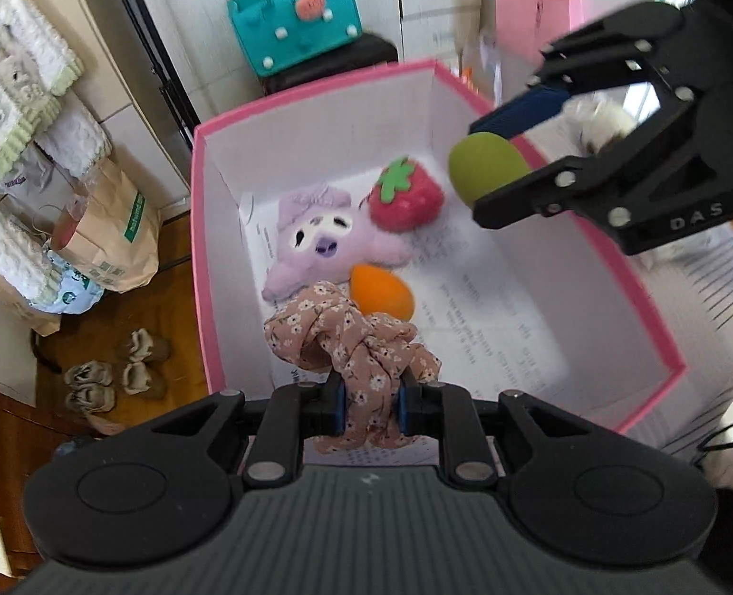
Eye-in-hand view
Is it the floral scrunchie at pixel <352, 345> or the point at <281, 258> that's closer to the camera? the floral scrunchie at pixel <352, 345>
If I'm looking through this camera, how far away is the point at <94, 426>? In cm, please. about 76.6 centimetres
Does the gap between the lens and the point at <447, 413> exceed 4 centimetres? yep
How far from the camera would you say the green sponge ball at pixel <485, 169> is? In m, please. about 0.148 metres
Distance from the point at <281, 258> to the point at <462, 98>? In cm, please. about 18.2 centimetres
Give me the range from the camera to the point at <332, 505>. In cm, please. about 5.1 centimetres
